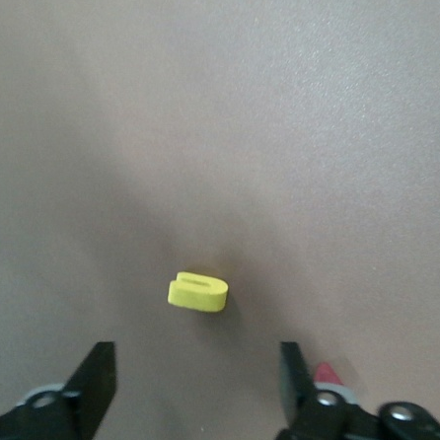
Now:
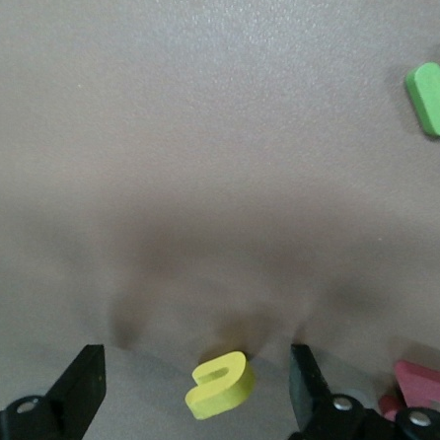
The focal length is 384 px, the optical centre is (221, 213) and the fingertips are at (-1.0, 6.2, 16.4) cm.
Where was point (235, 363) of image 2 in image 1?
[218, 285]
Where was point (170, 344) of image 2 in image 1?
[177, 242]
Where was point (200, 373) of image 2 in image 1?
[185, 276]
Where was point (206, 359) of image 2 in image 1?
[193, 271]
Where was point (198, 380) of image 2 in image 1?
[181, 279]
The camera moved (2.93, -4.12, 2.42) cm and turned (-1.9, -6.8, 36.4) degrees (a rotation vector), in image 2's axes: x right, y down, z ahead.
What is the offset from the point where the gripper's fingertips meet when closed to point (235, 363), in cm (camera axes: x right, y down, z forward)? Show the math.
In image 1: (218, 285)
Lens distortion: small
Without the rotation = (218, 285) rotated by (1.9, 6.8, -36.4) degrees = (301, 247)
Disparity in y = 247 - 363 = -116 px
Pixels from centre = 247 - 213 = 34 px
Depth = (focal length × move down - pixels from centre × move ahead) / disparity = (384 × (-4.12) - 34 × 2.42) / (-116) = (-1582.08 - 82.28) / (-116) = -1664.36 / (-116) = 14.3 cm
Right of the camera = (x - centre x) × depth / focal length = (235 - 221) × 14.3 / 384 = 0.5 cm
Down from the camera = (y - centre y) × depth / focal length = (363 - 213) × 14.3 / 384 = 5.6 cm
From the fingertips = (right, down, depth) - fingertips = (0.5, 5.6, 14.3) - (-1.0, 6.2, 16.4) = (1.5, -0.6, -2.1) cm
Would closing now pinch that exact spot? yes
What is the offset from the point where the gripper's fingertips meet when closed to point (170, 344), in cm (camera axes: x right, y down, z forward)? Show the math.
In image 1: (177, 242)
Lens distortion: small
Without the rotation = (177, 242) rotated by (1.9, 6.8, -36.4) degrees = (242, 236)
Disparity in y = 236 - 344 = -108 px
Pixels from centre = 236 - 213 = 23 px
Depth = (focal length × move down - pixels from centre × move ahead) / disparity = (384 × (-4.12) - 23 × 2.42) / (-108) = (-1582.08 - 55.66) / (-108) = -1637.74 / (-108) = 15.2 cm
Right of the camera = (x - centre x) × depth / focal length = (170 - 221) × 15.2 / 384 = -2.0 cm
Down from the camera = (y - centre y) × depth / focal length = (344 - 213) × 15.2 / 384 = 5.2 cm
From the fingertips = (right, down, depth) - fingertips = (-2.0, 5.2, 15.2) - (-1.0, 6.2, 16.4) = (-1.0, -1.0, -1.2) cm
Would closing now pinch that exact spot? maybe
